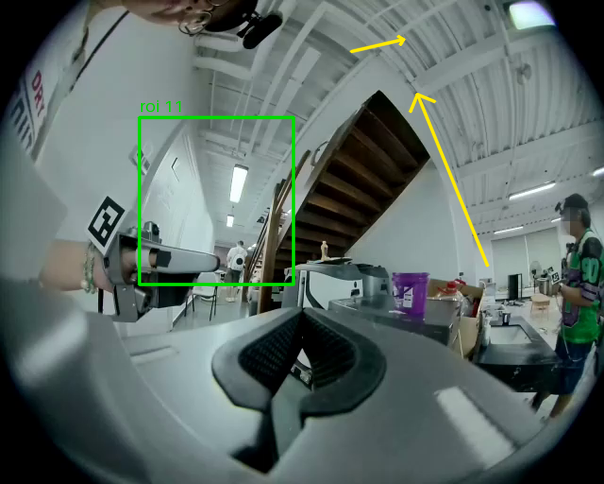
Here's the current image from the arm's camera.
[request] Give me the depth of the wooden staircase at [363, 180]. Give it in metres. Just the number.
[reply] 1.55
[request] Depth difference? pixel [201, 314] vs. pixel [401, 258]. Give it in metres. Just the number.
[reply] 0.41
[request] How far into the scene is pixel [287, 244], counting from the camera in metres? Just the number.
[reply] 2.10
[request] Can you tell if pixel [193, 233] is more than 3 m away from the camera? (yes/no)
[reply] no
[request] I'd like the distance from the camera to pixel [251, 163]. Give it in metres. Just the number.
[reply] 2.10
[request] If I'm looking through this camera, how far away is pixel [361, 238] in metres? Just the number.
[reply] 2.22
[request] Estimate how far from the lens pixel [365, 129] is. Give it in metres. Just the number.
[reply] 1.19
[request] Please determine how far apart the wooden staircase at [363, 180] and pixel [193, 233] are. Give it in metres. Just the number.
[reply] 2.81
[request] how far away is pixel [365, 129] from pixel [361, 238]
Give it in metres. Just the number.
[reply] 1.55
